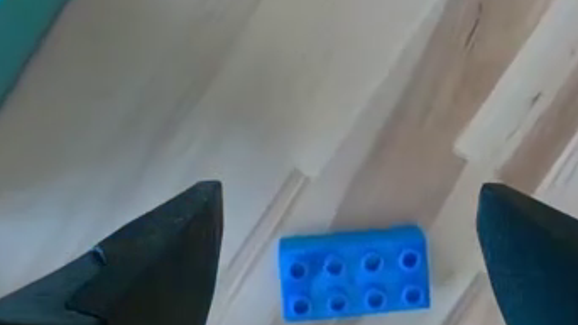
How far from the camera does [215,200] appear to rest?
10.3 centimetres

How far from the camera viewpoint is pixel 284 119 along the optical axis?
0.842ft

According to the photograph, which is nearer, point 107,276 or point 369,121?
point 107,276

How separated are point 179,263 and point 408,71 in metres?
0.192

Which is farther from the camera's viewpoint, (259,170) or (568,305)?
(259,170)

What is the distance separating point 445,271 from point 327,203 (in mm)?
67

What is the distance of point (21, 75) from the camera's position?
25.6 cm

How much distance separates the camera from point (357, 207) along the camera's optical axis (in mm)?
263

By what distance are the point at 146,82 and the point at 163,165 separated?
0.040 meters

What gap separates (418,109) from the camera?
0.254 meters

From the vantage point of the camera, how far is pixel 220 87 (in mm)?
255

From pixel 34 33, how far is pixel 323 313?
0.175 meters

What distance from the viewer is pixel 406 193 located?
0.261m

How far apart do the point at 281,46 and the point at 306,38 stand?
1.2cm

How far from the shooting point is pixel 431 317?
273 millimetres

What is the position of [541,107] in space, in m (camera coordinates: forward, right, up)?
(0.252, 0.119, 0.026)

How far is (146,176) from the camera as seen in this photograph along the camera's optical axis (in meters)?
0.263

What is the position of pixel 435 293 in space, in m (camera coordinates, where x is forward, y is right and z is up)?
(0.270, 0.072, -0.063)

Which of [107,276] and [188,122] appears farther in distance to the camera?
[188,122]

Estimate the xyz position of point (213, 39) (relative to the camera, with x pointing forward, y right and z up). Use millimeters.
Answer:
(251, -35, 57)

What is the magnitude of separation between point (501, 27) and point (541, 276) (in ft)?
0.626
